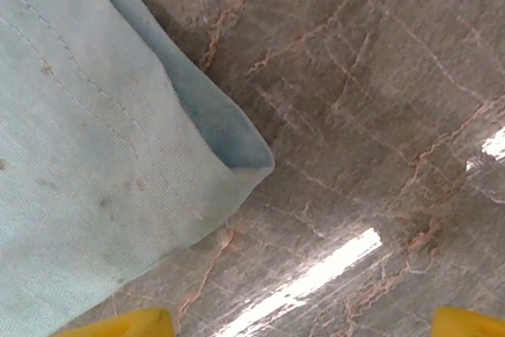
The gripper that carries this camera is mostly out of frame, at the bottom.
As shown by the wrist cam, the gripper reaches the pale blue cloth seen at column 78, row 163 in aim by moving up.
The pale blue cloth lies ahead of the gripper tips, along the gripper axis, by 2.5 centimeters.
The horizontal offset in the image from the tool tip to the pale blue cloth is 5.2 centimeters to the left.
